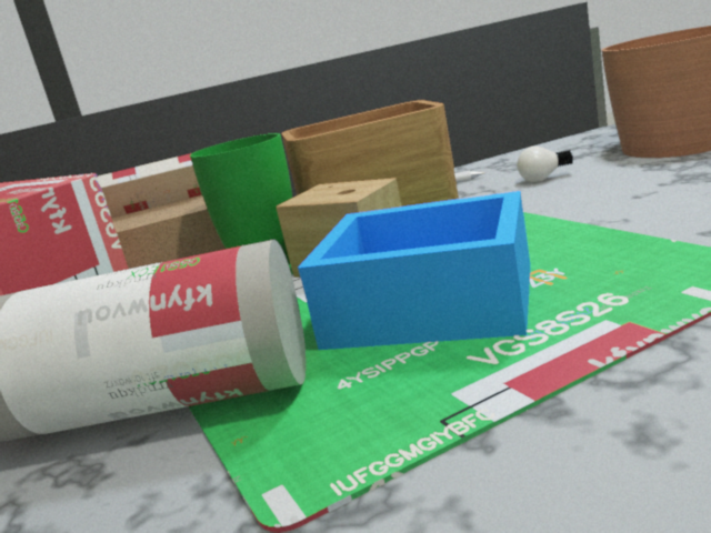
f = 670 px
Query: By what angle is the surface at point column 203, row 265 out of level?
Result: Approximately 16 deg.
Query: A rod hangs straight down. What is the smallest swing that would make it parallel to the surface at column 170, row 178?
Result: Approximately 37 deg.
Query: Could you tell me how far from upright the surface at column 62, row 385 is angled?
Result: Approximately 0 deg.
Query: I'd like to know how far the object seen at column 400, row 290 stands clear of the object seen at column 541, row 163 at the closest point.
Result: Approximately 8 in.
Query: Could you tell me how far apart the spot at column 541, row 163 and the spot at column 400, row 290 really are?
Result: Approximately 12 in.
